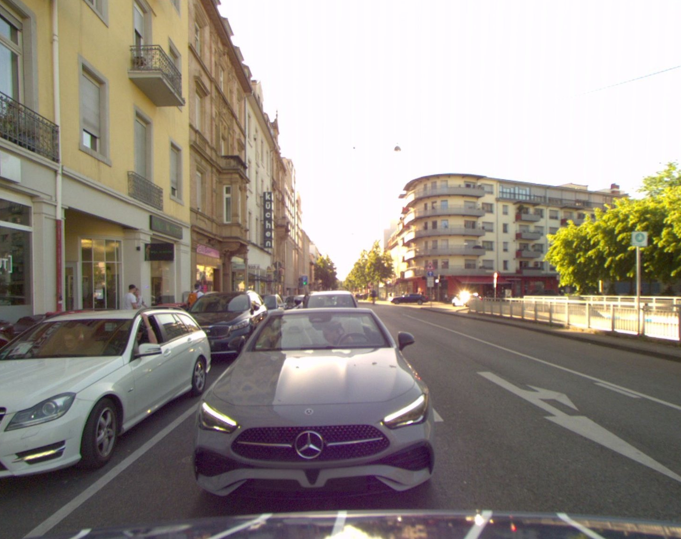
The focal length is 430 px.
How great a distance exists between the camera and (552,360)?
10114 mm

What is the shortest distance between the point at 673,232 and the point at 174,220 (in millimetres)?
27298

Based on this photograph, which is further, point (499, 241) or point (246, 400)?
point (499, 241)

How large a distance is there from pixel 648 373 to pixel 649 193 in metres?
41.0

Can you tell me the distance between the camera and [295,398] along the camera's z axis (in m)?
3.19

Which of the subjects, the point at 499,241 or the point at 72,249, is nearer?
the point at 72,249

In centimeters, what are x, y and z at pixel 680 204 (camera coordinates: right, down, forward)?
(2091, -394, 2650)

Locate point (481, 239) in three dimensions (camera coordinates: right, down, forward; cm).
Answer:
(2077, -431, 6311)

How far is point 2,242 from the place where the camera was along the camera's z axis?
933cm

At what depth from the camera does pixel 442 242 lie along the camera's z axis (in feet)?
202

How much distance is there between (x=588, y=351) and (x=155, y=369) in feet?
37.0

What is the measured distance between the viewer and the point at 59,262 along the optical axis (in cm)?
1030

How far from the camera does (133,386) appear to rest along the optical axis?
4.58 meters

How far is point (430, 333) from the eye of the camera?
16532 millimetres

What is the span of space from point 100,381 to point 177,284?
14.6 m

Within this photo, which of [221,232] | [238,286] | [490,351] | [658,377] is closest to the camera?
[658,377]

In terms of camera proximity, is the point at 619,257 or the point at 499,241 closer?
the point at 619,257

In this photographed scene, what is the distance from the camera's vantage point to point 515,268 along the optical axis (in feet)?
216

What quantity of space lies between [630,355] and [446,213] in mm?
50721

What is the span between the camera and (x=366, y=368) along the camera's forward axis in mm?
3931

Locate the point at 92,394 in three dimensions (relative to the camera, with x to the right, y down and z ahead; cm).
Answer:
(-234, 118, 397)

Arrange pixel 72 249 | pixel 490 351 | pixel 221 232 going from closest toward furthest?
pixel 490 351, pixel 72 249, pixel 221 232

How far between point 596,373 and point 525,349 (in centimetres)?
348
